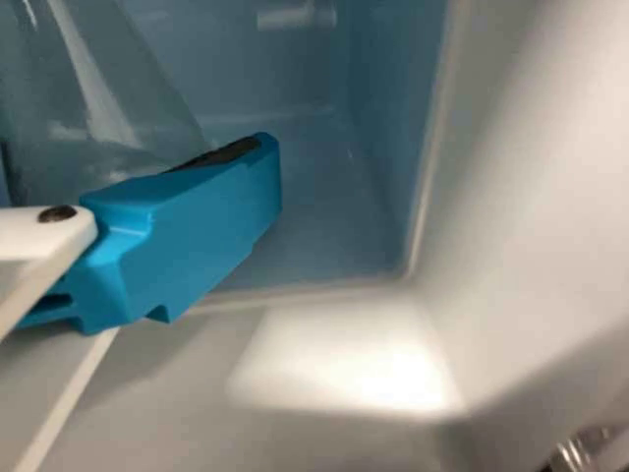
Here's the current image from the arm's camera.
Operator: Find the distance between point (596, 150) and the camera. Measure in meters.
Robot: Approximately 0.065 m
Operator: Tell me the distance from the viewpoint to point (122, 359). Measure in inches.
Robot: Approximately 5.8 in
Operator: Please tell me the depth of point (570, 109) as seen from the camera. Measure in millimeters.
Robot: Approximately 69 mm
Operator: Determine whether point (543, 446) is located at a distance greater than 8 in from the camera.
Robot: No
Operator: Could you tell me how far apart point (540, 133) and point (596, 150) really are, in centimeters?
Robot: Approximately 1.4 cm
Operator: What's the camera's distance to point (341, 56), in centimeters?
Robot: Approximately 22.0 cm
